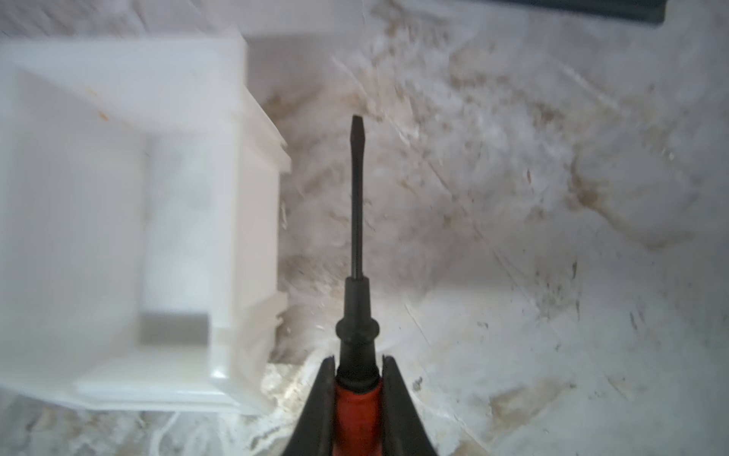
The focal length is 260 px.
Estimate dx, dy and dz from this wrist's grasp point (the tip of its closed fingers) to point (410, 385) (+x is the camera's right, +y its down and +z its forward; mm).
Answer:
(34, 51, 80)

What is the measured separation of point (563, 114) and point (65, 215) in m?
0.319

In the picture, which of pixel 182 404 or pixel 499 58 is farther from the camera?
pixel 499 58

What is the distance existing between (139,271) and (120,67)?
126 mm

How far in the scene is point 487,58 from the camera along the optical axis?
188 mm

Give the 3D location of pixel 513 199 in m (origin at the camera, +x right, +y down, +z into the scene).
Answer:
(0.109, -0.018, 0.181)

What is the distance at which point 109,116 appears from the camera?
16.3cm

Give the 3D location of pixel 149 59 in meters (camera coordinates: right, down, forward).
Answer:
(-0.099, -0.073, 0.120)

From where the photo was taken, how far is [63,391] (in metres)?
0.137

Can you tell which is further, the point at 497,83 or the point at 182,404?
the point at 497,83

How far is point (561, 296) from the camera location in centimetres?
17.5

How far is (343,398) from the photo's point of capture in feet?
0.242

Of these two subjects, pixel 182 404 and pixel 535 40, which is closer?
pixel 182 404

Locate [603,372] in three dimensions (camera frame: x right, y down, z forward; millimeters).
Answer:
(164, 91, 171)

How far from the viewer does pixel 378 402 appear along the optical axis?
0.070m

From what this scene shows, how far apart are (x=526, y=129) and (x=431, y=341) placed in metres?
0.156

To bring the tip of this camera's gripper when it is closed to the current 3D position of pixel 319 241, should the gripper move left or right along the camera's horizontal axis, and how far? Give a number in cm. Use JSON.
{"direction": "left", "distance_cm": 3.0}

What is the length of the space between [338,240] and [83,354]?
0.162 metres

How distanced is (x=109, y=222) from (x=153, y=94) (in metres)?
0.084

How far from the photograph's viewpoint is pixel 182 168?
0.623 feet

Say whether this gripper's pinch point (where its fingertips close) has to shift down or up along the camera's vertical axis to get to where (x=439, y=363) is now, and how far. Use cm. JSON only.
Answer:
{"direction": "down", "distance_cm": 3.7}

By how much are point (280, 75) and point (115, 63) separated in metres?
0.098

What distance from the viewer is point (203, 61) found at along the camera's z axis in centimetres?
11.9

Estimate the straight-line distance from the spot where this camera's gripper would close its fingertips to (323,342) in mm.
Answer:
92

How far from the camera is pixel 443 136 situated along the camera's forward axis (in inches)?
7.32
